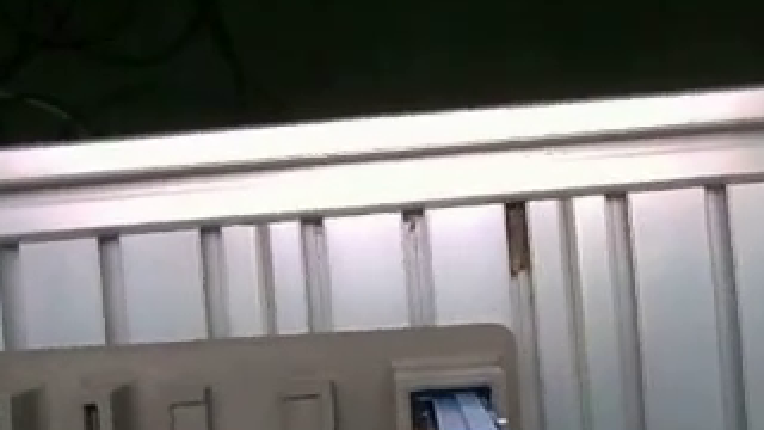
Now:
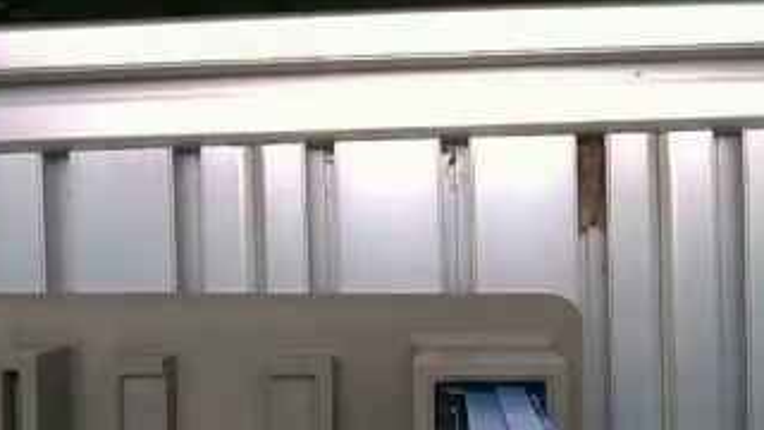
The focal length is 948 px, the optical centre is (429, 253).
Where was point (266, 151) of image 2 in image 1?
[271, 227]
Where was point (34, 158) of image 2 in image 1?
[92, 242]
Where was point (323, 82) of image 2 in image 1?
[312, 173]
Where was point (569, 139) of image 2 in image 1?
[499, 206]
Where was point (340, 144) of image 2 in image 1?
[327, 219]
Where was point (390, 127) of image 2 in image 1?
[364, 205]
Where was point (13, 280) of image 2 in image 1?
[80, 337]
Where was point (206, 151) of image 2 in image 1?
[225, 230]
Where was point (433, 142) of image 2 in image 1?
[397, 214]
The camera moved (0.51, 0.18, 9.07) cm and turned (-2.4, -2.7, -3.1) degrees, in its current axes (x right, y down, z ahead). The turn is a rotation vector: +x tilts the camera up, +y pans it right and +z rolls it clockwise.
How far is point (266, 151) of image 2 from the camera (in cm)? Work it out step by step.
Match in image 1: (271, 227)
Lens distortion: small
With the camera's turn undone = (271, 227) rotated by (2.4, 2.7, 3.1) degrees = (319, 180)
Disparity in x = 319 - 266 = 53 px
Pixels from centre = 319 - 429 = -110 px
Depth = (focal length · move right - pixels from centre · move ahead) / disparity = (948 · 0.51 - (-110) · 9.07) / 53 = (483.48 - (-997.7)) / 53 = 1481.18 / 53 = 27.9 cm
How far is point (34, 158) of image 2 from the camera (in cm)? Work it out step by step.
Match in image 1: (92, 242)
Lens distortion: small
With the camera's turn undone = (92, 242) rotated by (2.4, 2.7, 3.1) degrees = (143, 186)
Disparity in x = 143 - 34 = 109 px
Pixels from centre = 143 - 429 = -286 px
Depth = (focal length · move right - pixels from centre · move ahead) / disparity = (948 · 0.51 - (-286) · 9.07) / 109 = (483.48 - (-2594.02)) / 109 = 3077.5 / 109 = 28.2 cm
